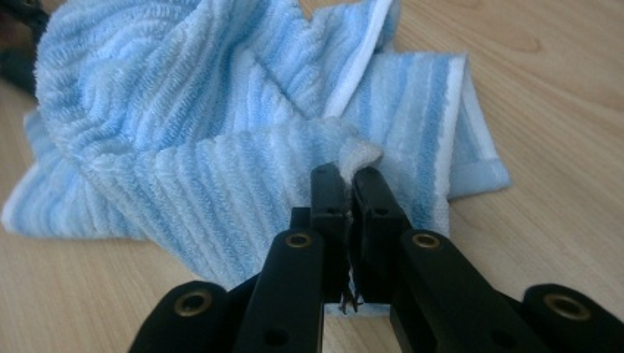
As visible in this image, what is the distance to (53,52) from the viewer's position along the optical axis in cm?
17.3

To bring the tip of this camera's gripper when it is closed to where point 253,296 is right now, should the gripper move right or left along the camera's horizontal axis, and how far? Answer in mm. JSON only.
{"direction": "left", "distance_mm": 19}

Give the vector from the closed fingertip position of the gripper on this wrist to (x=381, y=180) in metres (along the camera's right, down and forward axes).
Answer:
(0.012, -0.005, -0.016)

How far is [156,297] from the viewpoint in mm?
154

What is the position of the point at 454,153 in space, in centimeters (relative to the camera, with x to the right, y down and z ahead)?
(6.7, -1.1, 15.0)

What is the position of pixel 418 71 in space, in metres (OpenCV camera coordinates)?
(0.055, -0.053, 0.163)

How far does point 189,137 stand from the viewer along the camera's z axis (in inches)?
6.43

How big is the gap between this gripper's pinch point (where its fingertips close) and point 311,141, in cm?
3.4

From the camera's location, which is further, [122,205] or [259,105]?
[259,105]

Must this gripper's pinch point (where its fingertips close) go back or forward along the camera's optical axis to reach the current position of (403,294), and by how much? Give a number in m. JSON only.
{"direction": "back", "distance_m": 0.039}

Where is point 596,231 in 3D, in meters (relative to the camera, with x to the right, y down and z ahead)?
(0.122, 0.024, 0.136)

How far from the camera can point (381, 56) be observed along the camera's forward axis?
0.563ft

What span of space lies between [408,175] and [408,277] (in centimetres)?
7.6

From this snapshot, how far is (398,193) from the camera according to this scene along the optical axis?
13.2 cm

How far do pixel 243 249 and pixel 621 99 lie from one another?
0.630 ft

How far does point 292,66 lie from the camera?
0.571 ft

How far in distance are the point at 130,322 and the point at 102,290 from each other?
0.078ft

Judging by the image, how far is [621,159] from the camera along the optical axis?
14.4cm

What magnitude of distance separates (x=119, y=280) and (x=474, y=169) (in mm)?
182

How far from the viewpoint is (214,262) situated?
14.0 cm

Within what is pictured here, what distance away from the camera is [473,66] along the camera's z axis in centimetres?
17.1

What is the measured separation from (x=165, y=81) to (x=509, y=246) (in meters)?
0.181

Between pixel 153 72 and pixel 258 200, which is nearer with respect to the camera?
pixel 258 200

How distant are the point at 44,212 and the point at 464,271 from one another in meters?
0.201

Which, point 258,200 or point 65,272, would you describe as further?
point 65,272
